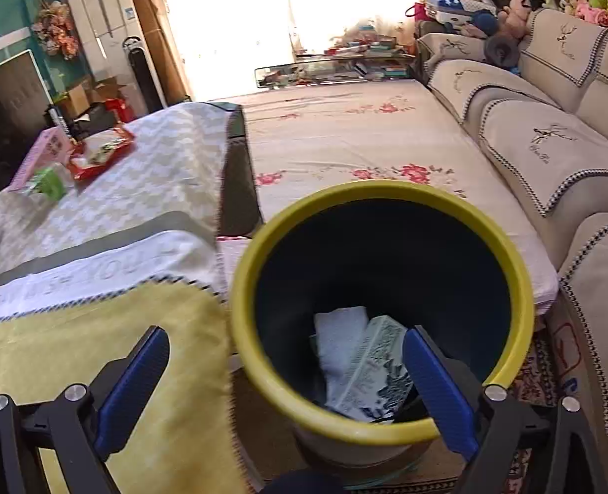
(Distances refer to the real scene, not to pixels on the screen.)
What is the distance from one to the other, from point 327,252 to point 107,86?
240.7cm

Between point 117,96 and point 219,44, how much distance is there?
1013mm

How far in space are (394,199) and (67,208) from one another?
36.5 centimetres

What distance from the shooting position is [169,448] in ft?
0.358

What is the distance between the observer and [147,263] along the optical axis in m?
0.192

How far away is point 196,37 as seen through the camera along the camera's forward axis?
7.069 ft

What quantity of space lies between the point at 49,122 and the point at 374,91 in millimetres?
2253

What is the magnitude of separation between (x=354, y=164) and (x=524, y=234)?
71.3 centimetres

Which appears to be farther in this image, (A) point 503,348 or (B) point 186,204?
(B) point 186,204

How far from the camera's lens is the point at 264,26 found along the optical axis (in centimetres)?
209.8

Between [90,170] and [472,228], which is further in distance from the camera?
[90,170]

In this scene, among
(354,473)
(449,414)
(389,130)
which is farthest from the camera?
(389,130)

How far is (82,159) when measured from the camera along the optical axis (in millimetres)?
311

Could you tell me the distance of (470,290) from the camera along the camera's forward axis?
10.26 inches

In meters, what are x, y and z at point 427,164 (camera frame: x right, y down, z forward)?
(0.506, -0.333, 1.144)

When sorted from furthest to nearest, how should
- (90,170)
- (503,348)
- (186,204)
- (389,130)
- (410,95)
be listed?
(410,95)
(389,130)
(90,170)
(186,204)
(503,348)

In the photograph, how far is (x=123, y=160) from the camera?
323 mm

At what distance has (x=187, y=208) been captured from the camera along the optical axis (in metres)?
0.238

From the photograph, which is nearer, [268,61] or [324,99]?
[324,99]

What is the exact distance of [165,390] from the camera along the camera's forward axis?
130mm

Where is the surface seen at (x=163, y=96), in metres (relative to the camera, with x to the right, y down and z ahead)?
(-1.212, -1.326, 2.233)

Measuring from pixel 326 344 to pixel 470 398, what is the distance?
27.5 cm

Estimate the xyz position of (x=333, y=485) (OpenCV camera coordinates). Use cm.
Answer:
(4.0, 28.1, 27.9)
